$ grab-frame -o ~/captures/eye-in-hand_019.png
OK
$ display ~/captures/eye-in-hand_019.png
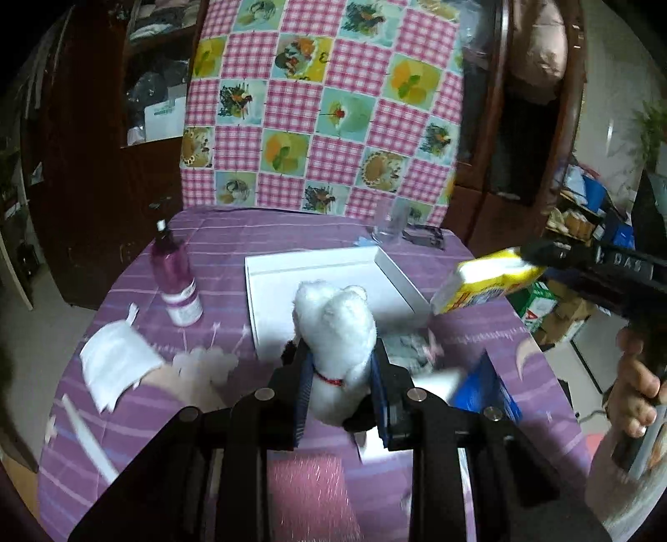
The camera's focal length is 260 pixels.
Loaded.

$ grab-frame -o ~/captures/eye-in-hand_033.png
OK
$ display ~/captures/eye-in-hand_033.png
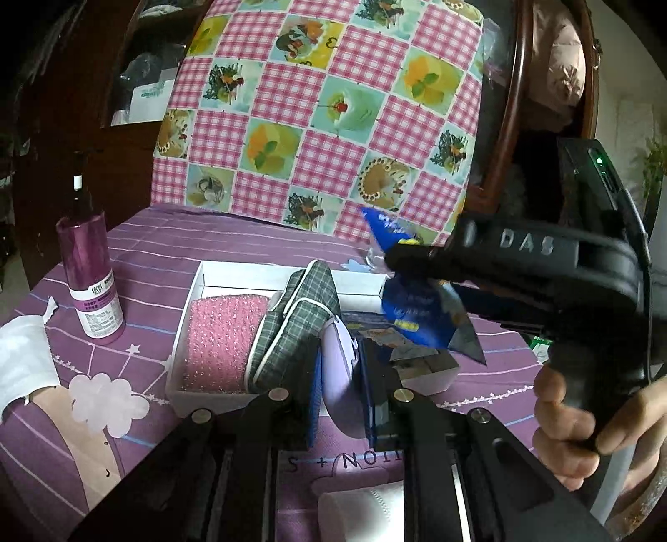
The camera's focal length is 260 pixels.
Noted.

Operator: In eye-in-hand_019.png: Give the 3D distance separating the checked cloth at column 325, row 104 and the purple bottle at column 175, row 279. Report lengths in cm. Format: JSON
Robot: {"answer_cm": 47.2}
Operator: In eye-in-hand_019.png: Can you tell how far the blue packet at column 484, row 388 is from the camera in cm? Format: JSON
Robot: {"answer_cm": 24.3}
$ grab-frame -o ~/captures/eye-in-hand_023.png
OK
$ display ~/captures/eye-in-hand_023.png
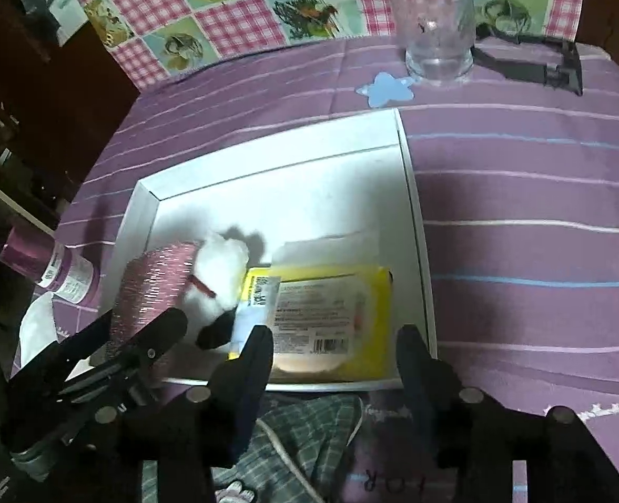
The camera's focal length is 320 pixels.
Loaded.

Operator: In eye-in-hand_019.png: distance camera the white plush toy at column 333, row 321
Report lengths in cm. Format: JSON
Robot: {"answer_cm": 9.8}
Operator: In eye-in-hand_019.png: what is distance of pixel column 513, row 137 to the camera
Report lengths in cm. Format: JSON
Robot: {"answer_cm": 55.1}
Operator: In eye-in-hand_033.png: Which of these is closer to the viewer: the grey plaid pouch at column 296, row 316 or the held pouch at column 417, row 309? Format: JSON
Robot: {"answer": "held pouch"}
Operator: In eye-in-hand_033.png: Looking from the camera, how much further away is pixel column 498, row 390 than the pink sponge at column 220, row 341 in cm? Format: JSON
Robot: {"answer_cm": 5.4}
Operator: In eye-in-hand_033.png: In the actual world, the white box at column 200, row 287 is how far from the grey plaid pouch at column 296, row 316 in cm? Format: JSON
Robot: {"answer_cm": 16.6}
